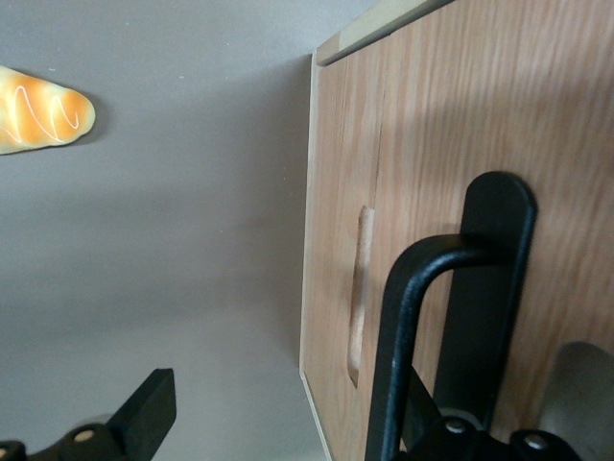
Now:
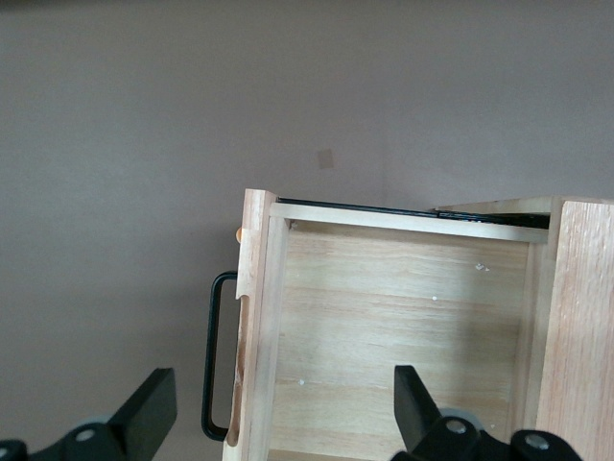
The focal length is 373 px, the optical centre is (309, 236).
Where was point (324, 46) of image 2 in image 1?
out of view
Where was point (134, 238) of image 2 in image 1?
out of view
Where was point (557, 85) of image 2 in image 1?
out of view
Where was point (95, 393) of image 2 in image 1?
out of view
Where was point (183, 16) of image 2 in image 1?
out of view
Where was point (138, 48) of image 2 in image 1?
out of view
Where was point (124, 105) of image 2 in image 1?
out of view
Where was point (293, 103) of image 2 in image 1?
out of view
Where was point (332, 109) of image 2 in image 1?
out of view
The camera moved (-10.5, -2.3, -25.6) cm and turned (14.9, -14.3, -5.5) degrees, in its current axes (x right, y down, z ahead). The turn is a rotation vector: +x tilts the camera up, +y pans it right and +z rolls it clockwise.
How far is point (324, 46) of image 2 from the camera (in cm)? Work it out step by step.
Match in image 1: out of view, so can't triangulate
Estimated depth ≈ 59.9 cm
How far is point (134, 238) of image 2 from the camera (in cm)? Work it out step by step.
Match in image 1: out of view, so can't triangulate
Estimated depth ≈ 62.0 cm
